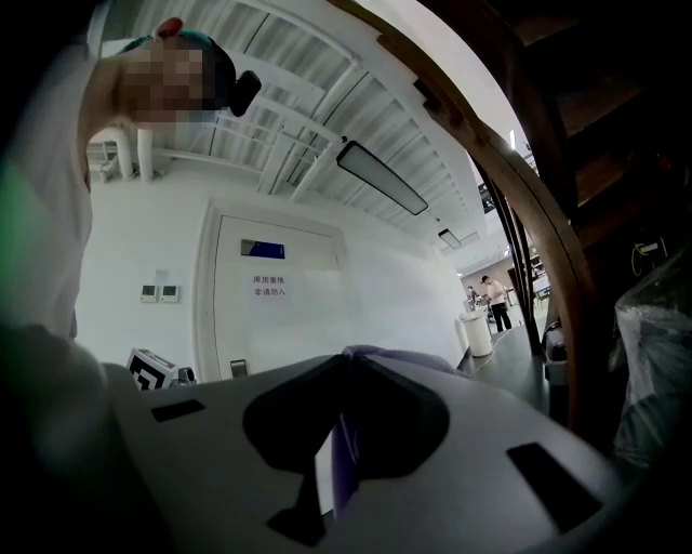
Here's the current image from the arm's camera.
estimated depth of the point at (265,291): 34.4 inches
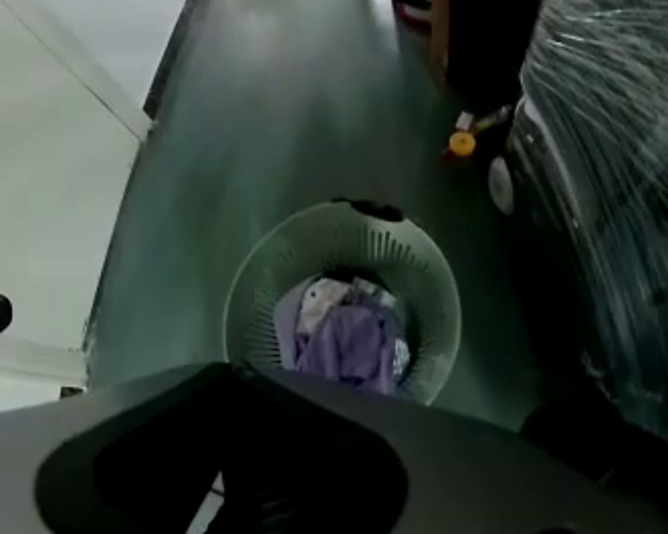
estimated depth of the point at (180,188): 36.4 inches
